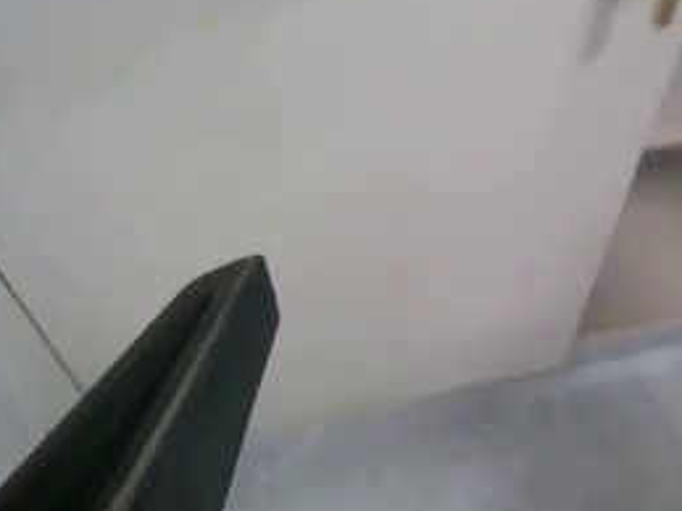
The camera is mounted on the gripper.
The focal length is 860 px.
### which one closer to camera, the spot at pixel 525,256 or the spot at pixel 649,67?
spot at pixel 649,67

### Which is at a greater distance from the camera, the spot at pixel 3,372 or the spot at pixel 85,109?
spot at pixel 3,372

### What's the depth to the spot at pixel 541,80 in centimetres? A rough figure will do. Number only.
47

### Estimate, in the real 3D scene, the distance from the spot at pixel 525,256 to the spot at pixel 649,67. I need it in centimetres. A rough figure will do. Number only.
19

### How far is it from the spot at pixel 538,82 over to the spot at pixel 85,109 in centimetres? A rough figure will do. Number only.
23

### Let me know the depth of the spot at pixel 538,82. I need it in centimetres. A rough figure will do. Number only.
47

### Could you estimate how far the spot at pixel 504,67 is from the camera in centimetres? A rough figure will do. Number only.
45

